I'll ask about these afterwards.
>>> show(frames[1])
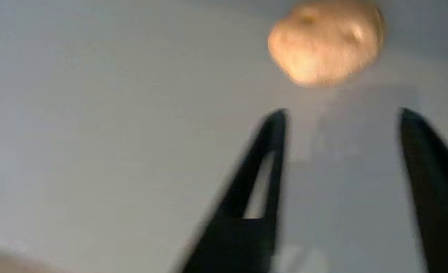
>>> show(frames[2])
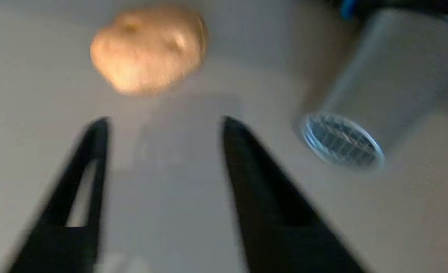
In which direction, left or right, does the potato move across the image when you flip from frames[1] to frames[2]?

left

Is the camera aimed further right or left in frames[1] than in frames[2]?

left

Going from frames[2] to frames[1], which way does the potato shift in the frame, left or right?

right

